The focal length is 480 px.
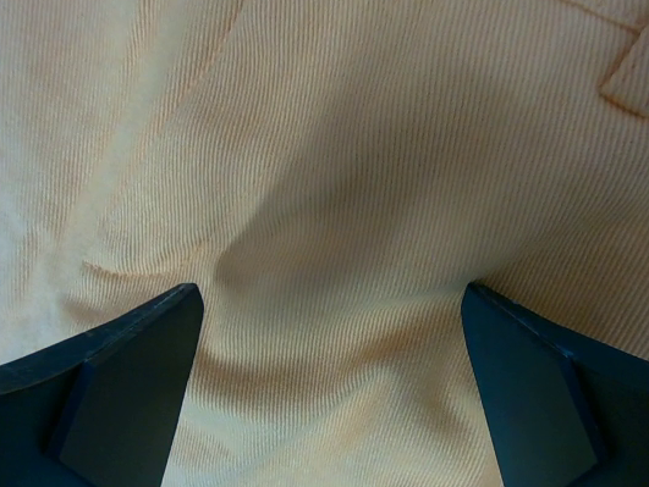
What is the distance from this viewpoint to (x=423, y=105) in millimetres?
127

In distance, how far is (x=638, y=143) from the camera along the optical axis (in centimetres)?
11.5

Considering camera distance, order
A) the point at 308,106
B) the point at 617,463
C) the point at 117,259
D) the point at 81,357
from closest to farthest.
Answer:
the point at 617,463
the point at 81,357
the point at 308,106
the point at 117,259

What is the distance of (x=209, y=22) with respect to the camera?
0.454 ft

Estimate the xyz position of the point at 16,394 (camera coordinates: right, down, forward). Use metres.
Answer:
(-0.043, 0.021, 0.068)

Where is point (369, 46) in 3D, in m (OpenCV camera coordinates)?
(0.012, -0.053, 0.127)

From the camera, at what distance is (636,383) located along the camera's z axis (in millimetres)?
70

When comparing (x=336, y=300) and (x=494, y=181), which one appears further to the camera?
(x=336, y=300)

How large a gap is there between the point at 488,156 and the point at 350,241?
0.155 ft

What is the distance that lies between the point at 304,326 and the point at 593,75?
107mm

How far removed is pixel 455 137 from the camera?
0.127m

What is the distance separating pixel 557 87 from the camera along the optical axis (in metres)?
0.116

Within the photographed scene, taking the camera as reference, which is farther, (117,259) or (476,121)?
(117,259)

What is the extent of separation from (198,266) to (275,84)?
68 mm

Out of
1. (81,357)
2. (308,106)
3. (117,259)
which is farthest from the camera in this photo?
(117,259)

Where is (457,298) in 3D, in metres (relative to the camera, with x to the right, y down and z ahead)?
(0.039, 0.016, 0.142)

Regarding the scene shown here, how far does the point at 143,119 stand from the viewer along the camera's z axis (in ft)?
0.517

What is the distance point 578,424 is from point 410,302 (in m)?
0.072

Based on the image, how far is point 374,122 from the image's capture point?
0.133 metres

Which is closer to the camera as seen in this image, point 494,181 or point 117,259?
point 494,181

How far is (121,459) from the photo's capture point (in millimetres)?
98

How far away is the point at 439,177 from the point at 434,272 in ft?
0.097

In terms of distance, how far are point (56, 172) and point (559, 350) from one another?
0.174 metres
